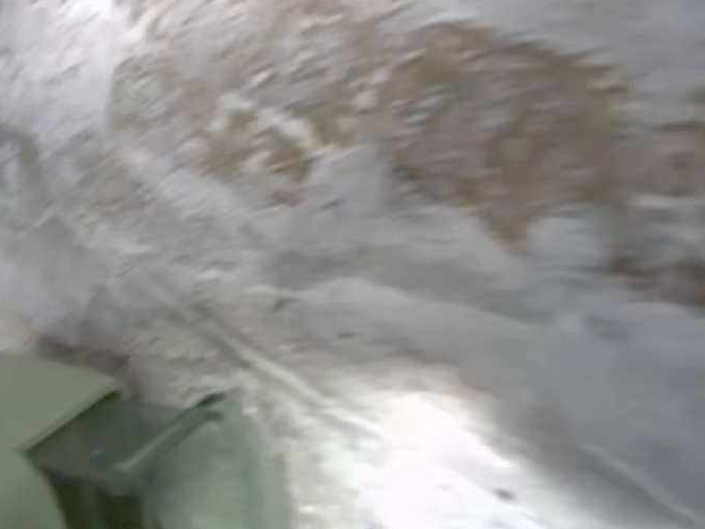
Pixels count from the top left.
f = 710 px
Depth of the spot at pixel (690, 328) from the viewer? 100 millimeters
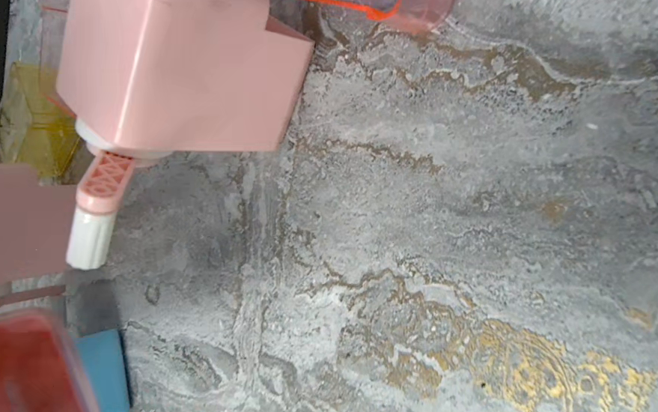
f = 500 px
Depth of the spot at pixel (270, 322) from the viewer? 251 millimeters
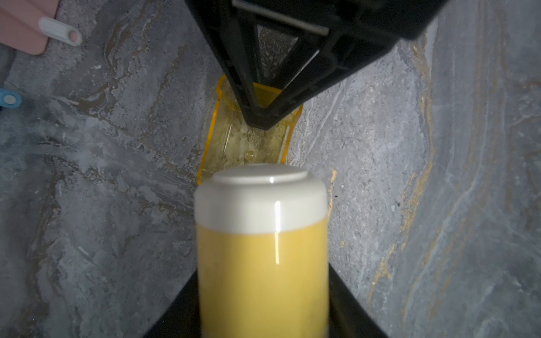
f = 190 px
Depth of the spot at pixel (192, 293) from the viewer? 77 millimeters
